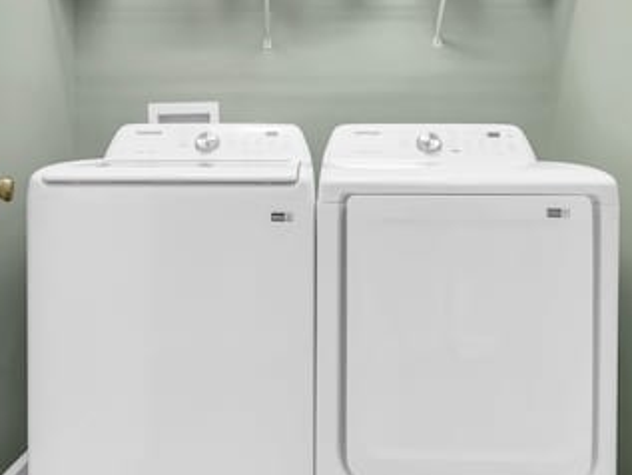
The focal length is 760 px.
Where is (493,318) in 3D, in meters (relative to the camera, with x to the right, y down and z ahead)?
(0.38, 0.17, 1.68)

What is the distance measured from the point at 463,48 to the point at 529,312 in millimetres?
1089

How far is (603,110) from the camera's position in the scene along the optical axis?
6.81ft

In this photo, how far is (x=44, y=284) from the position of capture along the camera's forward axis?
169cm

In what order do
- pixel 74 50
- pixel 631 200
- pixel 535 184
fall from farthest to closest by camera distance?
1. pixel 74 50
2. pixel 631 200
3. pixel 535 184

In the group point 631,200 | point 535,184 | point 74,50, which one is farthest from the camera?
point 74,50

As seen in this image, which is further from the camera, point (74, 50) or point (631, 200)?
point (74, 50)

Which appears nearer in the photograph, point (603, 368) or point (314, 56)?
point (603, 368)

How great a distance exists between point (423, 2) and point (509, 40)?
30 cm

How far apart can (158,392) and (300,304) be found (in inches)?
14.4

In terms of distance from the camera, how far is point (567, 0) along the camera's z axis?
2298mm

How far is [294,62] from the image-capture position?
2443 mm

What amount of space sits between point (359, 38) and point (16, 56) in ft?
3.50

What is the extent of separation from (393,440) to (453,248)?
436 millimetres

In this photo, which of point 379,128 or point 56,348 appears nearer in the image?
point 56,348

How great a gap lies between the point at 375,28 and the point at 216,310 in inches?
47.0

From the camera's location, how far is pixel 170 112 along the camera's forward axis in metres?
2.31

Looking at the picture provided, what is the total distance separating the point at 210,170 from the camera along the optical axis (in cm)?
170

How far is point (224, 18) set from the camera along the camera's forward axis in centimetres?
242

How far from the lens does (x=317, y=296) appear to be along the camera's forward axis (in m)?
1.70

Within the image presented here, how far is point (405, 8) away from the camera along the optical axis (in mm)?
2427

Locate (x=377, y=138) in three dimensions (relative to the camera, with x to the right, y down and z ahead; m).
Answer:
(0.17, -0.28, 2.14)

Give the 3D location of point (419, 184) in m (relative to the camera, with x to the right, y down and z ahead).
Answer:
(0.22, -0.12, 1.65)
